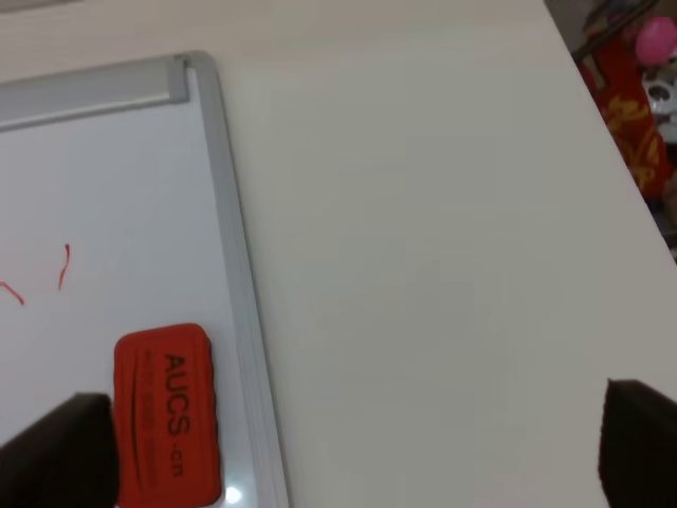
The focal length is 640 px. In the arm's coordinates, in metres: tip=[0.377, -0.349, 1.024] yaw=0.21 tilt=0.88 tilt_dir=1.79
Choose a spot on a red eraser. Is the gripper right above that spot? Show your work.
Red eraser: at (184, 475)
Spot straight below the gripper: below the image
Gap right in the image ~ -0.086 m
Gap up in the image ~ 0.033 m
Image right, in the arm's axes = (cos(yaw), sin(yaw)) = (cos(0.21), sin(0.21)) = (0.978, 0.208)
Image up, in the arm's axes = (-sin(yaw), cos(yaw)) = (-0.208, 0.978)
Move = gap right * image right + gap up * image up = -0.086 * (0.978, 0.208) + 0.033 * (-0.208, 0.978) = (-0.091, 0.014) m
Goal = tip + move = (0.377, -0.349) + (-0.091, 0.014) = (0.286, -0.335) m
Length of the move = sqrt((-0.091)**2 + 0.014**2) = 0.092 m
Lined up (within 0.02 m)? 0.092 >= 0.02, so no
